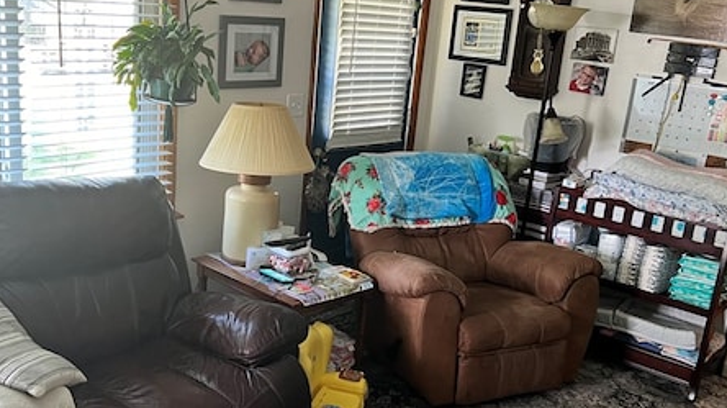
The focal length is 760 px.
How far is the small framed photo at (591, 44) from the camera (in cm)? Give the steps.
Endpoints: (572, 49), (616, 48)
Real span ≈ 24.0 cm
Span in pixels = √((616 - 572)² + (49 - 48)²) = 44 px
Distance from the camera = focal length · real span / span in pixels = 760 · 24.0 / 44 = 414.5 cm
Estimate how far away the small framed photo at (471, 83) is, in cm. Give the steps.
Endpoints: (475, 63), (470, 98)
Real span ≈ 21.3 cm
Span in pixels = √((475 - 470)² + (98 - 63)²) = 35 px
Distance from the camera = focal length · real span / span in pixels = 760 · 21.3 / 35 = 462.5 cm
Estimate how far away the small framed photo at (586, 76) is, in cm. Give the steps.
Endpoints: (570, 75), (607, 81)
Real span ≈ 20.5 cm
Span in pixels = √((607 - 570)² + (81 - 75)²) = 37 px
Distance from the camera = focal length · real span / span in pixels = 760 · 20.5 / 37 = 421.1 cm
